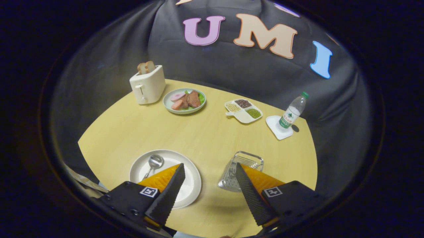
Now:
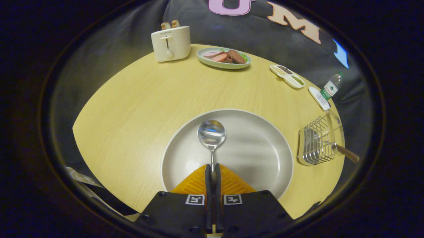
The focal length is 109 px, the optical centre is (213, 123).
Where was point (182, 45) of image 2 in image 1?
[153, 91]
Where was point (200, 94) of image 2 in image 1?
[157, 137]
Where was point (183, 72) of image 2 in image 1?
[152, 117]
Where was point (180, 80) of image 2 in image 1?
[148, 124]
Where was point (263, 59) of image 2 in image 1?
[226, 94]
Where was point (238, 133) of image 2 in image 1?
[170, 165]
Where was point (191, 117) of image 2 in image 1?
[148, 152]
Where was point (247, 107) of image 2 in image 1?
[183, 147]
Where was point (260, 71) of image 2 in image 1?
[212, 112]
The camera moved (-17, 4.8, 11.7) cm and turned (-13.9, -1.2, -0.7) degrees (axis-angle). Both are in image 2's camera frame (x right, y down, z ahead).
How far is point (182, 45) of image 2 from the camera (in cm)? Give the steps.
Same point in image 1: (153, 91)
Lens distortion: too large to triangulate
Estimated depth ≈ 28.2 cm
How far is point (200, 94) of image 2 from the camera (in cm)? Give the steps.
Same point in image 1: (157, 137)
Lens distortion: too large to triangulate
Estimated depth ≈ 25.3 cm
